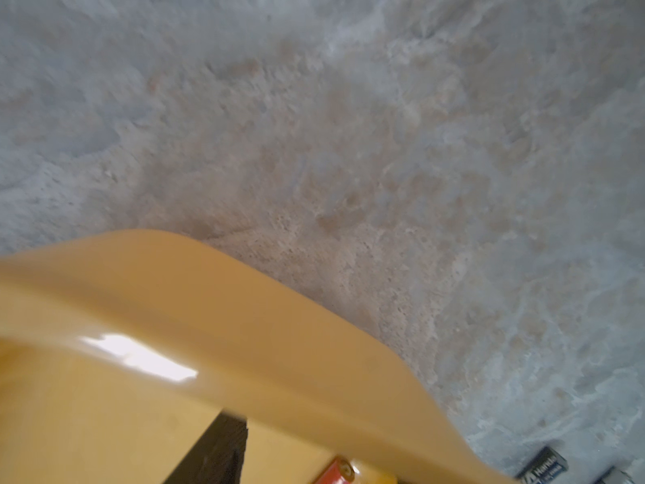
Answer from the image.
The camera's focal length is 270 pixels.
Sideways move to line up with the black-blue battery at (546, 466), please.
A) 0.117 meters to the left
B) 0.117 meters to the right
B) 0.117 meters to the right
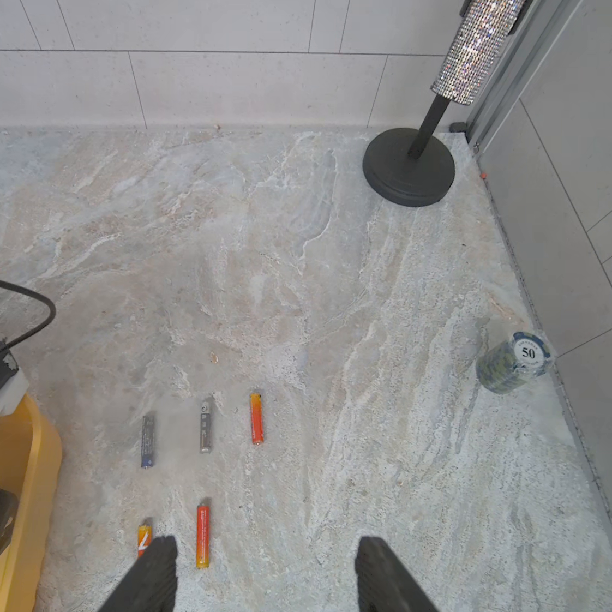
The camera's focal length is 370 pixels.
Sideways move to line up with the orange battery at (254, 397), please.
0.013 meters to the left
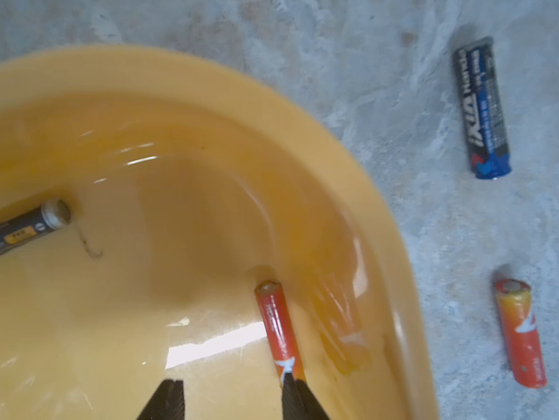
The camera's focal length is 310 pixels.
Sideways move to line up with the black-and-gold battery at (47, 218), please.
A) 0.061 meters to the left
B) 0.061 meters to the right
A) 0.061 meters to the left
